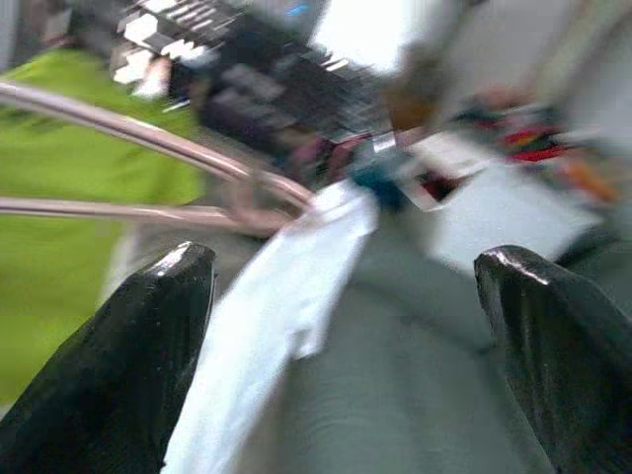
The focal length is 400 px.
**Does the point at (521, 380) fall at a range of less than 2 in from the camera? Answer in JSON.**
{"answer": false}

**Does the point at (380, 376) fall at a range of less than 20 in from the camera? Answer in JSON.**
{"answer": false}

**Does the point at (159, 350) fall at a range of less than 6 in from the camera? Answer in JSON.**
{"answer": true}

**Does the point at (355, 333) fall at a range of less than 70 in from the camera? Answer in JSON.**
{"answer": true}

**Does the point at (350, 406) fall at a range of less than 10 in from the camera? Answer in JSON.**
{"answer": false}

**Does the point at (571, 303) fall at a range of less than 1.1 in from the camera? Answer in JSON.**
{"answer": false}

